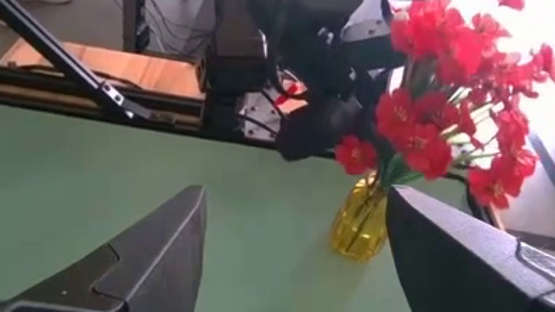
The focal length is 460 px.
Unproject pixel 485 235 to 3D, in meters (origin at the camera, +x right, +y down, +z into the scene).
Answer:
(0.036, 0.014, 0.080)

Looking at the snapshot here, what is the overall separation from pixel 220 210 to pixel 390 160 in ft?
0.737

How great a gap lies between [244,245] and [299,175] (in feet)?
0.467

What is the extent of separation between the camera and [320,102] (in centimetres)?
40.6

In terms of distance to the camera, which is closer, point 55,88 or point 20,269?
point 20,269

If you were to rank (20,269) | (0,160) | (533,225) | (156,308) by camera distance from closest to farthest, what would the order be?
1. (156,308)
2. (20,269)
3. (0,160)
4. (533,225)

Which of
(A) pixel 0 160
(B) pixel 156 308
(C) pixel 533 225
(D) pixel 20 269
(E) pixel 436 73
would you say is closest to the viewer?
(B) pixel 156 308

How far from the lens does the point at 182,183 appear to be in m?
0.581

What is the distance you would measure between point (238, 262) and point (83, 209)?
192 mm

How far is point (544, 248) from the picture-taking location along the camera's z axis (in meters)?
1.815

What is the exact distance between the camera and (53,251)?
1.584 feet

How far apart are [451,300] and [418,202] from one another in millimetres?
21

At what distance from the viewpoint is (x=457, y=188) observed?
66.1cm

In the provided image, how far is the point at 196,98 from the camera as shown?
674 millimetres

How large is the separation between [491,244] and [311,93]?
0.350 m

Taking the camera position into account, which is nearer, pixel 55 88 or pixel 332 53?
pixel 332 53

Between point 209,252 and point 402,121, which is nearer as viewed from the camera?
point 402,121

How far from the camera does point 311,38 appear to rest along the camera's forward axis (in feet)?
1.273

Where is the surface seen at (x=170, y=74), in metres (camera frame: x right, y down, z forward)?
(-0.174, -0.132, 0.730)

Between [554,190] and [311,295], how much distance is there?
1.991 m

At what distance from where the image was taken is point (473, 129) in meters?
0.338

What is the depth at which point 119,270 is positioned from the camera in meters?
0.065

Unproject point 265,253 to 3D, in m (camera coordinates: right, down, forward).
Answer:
(-0.014, 0.112, 0.531)
